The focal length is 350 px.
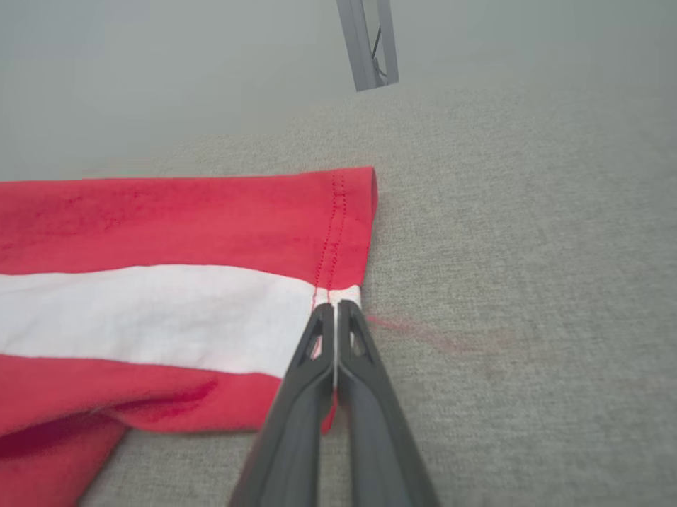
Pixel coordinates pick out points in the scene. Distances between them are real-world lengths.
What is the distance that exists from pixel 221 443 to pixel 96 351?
5.3 centimetres

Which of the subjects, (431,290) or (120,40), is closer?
(431,290)

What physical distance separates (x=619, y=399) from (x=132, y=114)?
745 millimetres

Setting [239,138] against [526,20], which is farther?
[526,20]

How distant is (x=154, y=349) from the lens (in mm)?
115

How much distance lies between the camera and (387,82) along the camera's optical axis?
1.936ft

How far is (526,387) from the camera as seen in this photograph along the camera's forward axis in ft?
0.319

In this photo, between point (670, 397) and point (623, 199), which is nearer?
point (670, 397)

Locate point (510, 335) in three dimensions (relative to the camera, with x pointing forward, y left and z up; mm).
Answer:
(109, -54, -26)

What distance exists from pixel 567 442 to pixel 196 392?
10.7 centimetres

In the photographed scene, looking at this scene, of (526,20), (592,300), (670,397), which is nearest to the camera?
(670,397)

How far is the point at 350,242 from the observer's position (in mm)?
142

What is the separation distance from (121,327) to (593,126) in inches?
8.91

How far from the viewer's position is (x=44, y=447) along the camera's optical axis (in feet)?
0.339

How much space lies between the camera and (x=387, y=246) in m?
0.149

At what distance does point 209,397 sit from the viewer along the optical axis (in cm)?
10.9

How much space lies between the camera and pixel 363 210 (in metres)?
0.151

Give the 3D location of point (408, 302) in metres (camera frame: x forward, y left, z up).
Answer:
(0.126, -0.025, -0.018)

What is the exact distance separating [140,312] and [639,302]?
0.163 meters

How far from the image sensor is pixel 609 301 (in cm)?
10.9

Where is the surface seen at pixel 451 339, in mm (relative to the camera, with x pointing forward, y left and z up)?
(113, -36, -28)

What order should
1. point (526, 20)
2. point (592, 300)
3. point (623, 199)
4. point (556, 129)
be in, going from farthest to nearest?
point (526, 20)
point (556, 129)
point (623, 199)
point (592, 300)

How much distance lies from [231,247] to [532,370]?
116 millimetres
